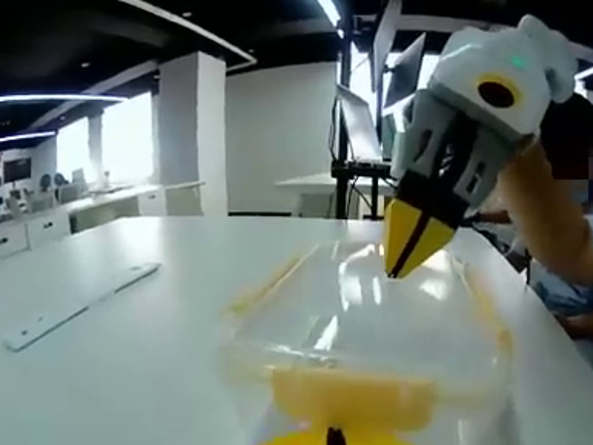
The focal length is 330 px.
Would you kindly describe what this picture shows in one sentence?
A gripper with yellow tips is held over a clear plastic container with yellowish side clips on a white table, in a bright office-like room with windows and desks in the background.
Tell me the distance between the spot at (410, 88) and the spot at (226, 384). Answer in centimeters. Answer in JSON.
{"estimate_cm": 163.2}
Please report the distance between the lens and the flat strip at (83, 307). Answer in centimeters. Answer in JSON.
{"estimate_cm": 35.0}
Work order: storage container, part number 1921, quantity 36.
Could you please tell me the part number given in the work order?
Part number 1921
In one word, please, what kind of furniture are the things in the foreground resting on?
Table
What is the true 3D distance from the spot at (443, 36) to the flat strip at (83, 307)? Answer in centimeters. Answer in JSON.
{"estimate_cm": 512.6}
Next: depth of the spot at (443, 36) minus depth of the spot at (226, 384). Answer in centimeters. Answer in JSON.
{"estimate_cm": 364.6}
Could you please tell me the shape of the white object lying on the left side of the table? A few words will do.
Long, narrow and flat
